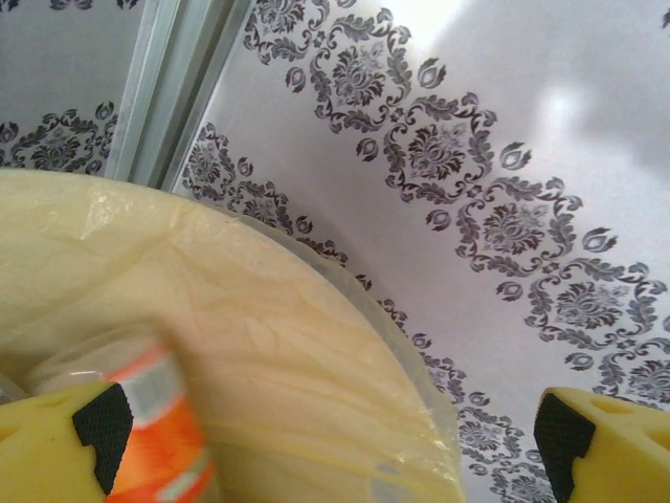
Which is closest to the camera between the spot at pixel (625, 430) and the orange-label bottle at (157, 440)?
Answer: the spot at pixel (625, 430)
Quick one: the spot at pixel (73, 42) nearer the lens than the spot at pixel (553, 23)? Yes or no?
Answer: no
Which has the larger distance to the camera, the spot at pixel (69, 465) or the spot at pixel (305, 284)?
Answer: the spot at pixel (305, 284)
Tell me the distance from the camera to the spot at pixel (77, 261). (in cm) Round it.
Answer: 17 centimetres
